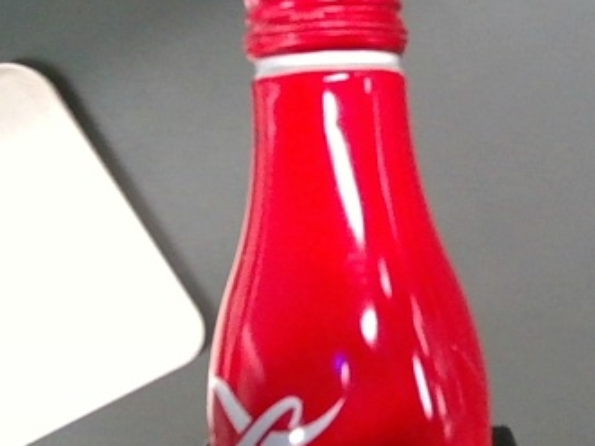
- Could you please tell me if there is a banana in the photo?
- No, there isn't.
- How far does the bottle located at <347, 382> lie from the point of view of this shot? [centimetres] A rough figure will do. Write numbers in words.
- eleven centimetres
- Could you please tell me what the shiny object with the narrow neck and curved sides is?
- It is a bottle.
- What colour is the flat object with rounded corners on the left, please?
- White.
